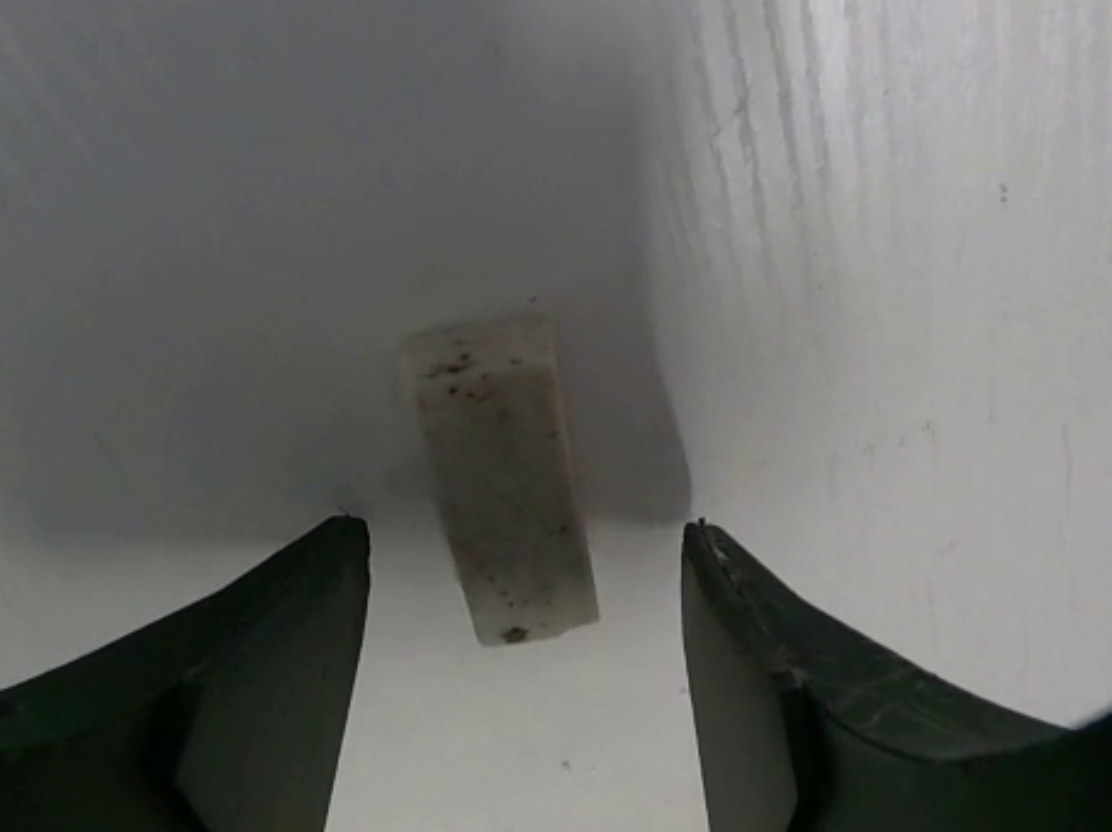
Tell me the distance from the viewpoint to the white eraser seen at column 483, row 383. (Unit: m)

0.123

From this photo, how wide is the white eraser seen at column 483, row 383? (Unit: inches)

0.8

